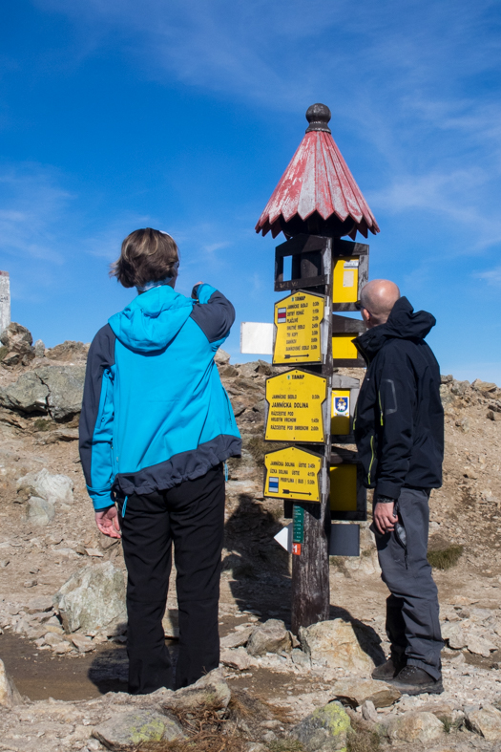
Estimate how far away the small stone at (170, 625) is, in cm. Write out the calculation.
Opposite edges: (170, 609), (171, 638)
True span ~ 23.2 cm
Span in the image = sqrt((171 - 170)**2 + (638 - 609)**2) = 29 px
Focal length ~ 590 px
Distance = focal length * true span / span in the image = 590 * 23.2 / 29 = 472.0 cm
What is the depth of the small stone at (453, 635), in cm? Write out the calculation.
Opposite edges: (454, 622), (454, 649)
True span ~ 19.7 cm
Span in the image = 649 - 622 = 27 px
Distance = focal length * true span / span in the image = 590 * 19.7 / 27 = 430.5 cm
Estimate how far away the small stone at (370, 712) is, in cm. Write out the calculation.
Opposite edges: (369, 700), (369, 721)
True span ~ 9.9 cm
Span in the image = 721 - 700 = 21 px
Distance = focal length * true span / span in the image = 590 * 9.9 / 21 = 278.1 cm
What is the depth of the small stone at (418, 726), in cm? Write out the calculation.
Opposite edges: (387, 727), (443, 727)
True span ~ 25.7 cm
Span in the image = 443 - 387 = 56 px
Distance = focal length * true span / span in the image = 590 * 25.7 / 56 = 270.8 cm
